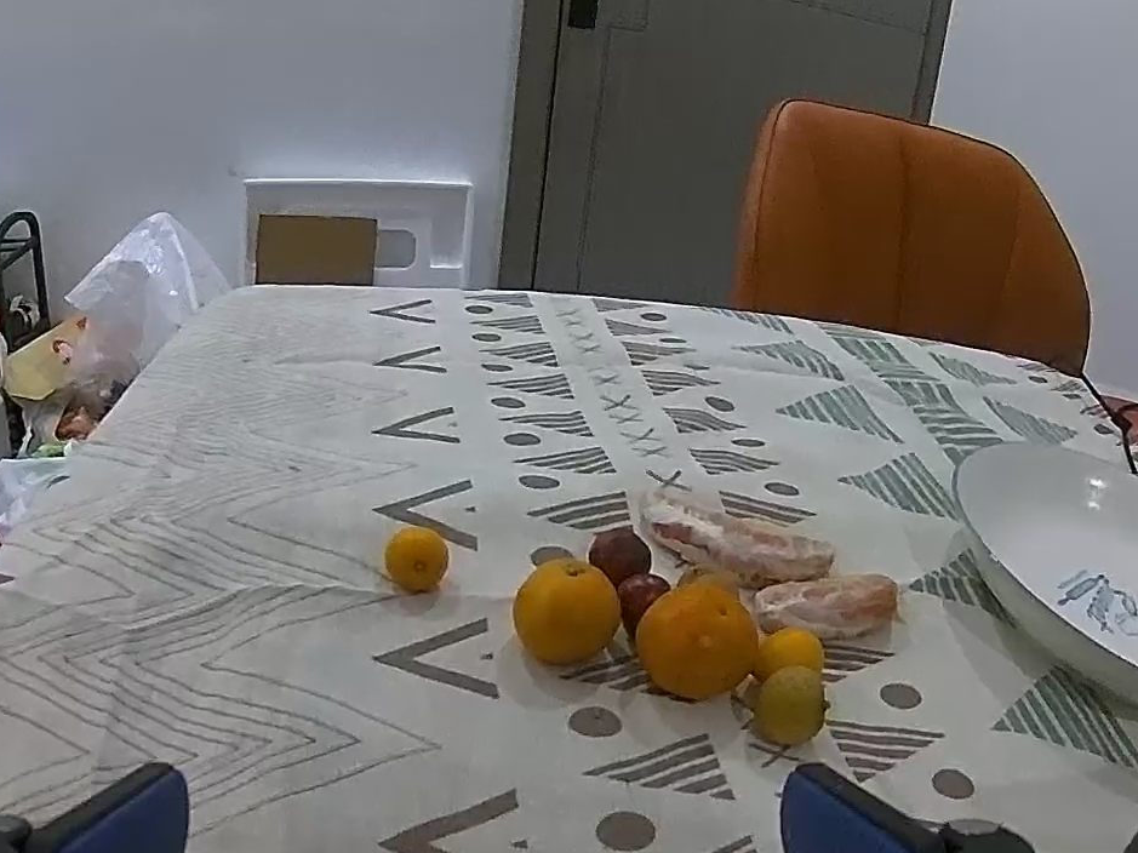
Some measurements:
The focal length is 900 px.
camera-to-small orange seen at (696, 642) distance ... 30.1 cm
width of the small orange seen at (696, 642) ... 4.1 cm
camera-nearest of the white plate and the rack ... the white plate
dist the small orange seen at (696, 642) to the rack seen at (10, 248) ... 181.1 cm
